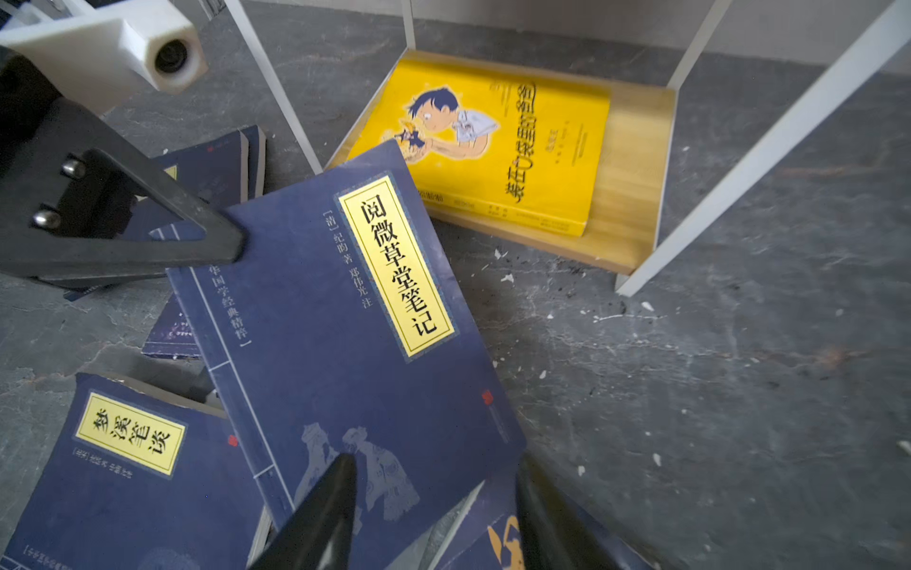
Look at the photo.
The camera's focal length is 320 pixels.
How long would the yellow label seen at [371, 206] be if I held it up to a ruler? approx. 4 in
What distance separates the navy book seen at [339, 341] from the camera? approx. 7 in
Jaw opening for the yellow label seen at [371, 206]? approx. 1 in
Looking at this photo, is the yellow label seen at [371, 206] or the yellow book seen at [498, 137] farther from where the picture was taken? the yellow book
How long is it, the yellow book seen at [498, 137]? approx. 8 in
